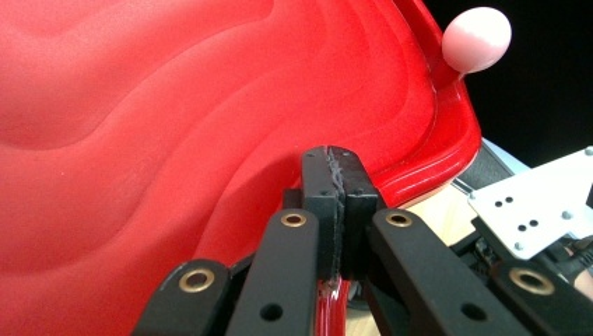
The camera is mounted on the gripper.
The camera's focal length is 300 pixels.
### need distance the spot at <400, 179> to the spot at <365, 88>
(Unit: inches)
2.3 inches

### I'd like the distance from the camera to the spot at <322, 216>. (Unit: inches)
3.1 inches

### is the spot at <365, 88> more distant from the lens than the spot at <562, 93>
no

